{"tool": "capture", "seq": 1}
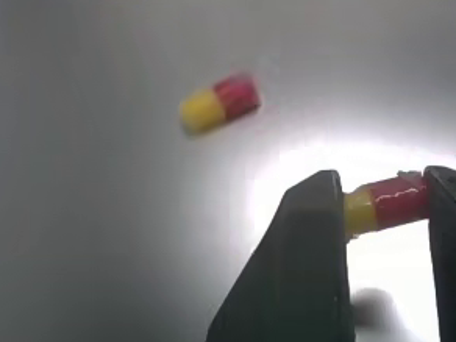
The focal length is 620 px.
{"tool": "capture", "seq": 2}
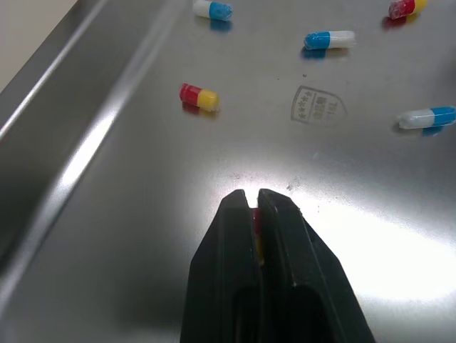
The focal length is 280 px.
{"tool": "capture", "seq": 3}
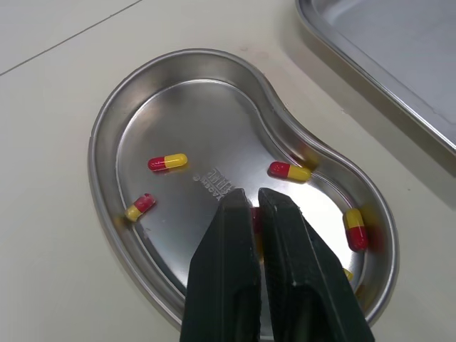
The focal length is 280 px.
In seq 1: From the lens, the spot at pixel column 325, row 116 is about 15 cm away.
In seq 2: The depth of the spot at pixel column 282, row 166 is 12 cm.
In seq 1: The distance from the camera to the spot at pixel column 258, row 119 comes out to 16 cm.
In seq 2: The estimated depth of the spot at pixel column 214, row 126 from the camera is 13 cm.
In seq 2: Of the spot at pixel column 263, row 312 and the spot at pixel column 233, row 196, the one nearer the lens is the spot at pixel column 263, row 312.
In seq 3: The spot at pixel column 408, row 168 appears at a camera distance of 16 cm.
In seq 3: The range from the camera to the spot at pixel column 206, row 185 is 16 cm.
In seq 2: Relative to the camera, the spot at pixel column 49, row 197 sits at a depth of 11 cm.
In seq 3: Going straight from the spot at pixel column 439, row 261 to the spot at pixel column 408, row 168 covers 5 cm.
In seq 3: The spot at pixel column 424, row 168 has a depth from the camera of 16 cm.
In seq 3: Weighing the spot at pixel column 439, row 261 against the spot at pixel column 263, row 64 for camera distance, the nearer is the spot at pixel column 439, row 261.
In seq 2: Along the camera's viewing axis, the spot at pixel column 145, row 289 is 10 cm out.
